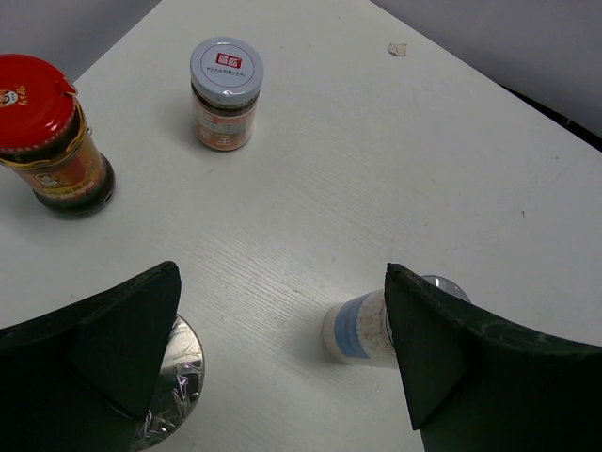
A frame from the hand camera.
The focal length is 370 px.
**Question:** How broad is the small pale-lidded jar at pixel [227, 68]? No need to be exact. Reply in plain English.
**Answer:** The span of the small pale-lidded jar at pixel [227, 68] from edge to edge is 55mm.

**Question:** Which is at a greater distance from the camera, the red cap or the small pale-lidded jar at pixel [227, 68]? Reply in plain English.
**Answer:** Of the two, the red cap and the small pale-lidded jar at pixel [227, 68], the farther is the small pale-lidded jar.

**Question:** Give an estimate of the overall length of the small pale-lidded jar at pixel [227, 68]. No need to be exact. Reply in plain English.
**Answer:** A ruler laid along the small pale-lidded jar at pixel [227, 68] would read about 106mm.

